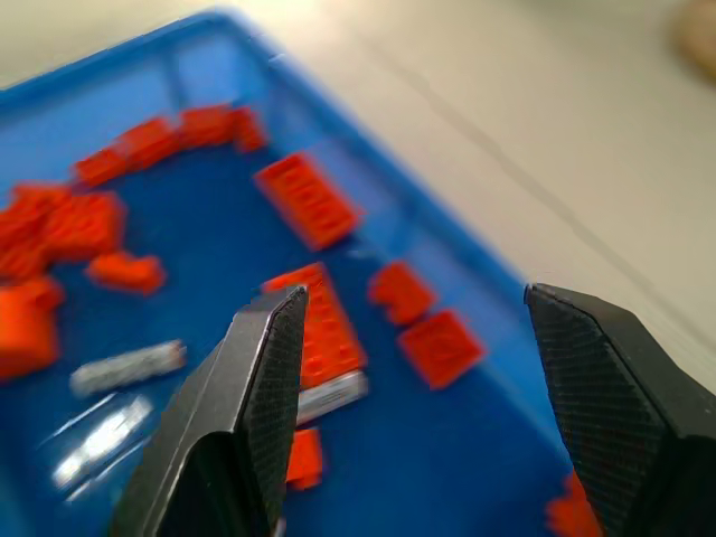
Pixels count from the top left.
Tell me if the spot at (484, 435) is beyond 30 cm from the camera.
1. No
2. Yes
1
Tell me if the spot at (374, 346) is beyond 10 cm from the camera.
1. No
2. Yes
2
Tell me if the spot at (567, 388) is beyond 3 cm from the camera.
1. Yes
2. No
1
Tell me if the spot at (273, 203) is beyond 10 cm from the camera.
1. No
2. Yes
2
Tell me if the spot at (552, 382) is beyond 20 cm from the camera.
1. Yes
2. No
2
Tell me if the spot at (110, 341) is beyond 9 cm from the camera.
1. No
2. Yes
2
